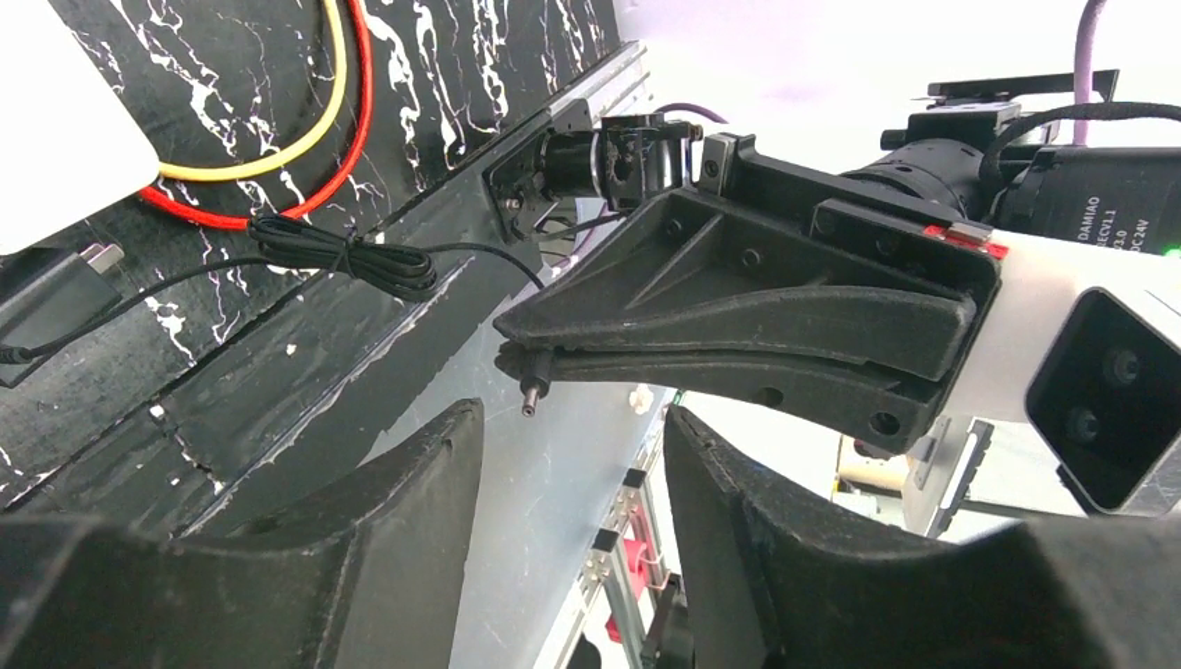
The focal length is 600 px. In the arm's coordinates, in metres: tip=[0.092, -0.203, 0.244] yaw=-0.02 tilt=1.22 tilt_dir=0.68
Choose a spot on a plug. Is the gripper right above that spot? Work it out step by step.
Plug: at (59, 293)
Spot straight below the gripper: (67, 326)
Gap right in the image ≈ -0.001 m
Gap up in the image ≈ 0.014 m
Image right, in the arm's axes = (cos(yaw), sin(yaw)) = (cos(-0.02), sin(-0.02)) = (1.000, -0.020)
Image up, in the arm's axes = (-sin(yaw), cos(yaw)) = (0.020, 1.000)
Move = gap right × image right + gap up × image up = -0.001 × (1.000, -0.020) + 0.014 × (0.020, 1.000) = (-0.001, 0.014) m
New position = tip + move = (0.092, -0.203) + (-0.001, 0.014) = (0.091, -0.189) m
Distance to move = √((-0.001)² + 0.014²) = 0.014 m
Lined up (within 0.02 m)? 0.014 < 0.02, so yes
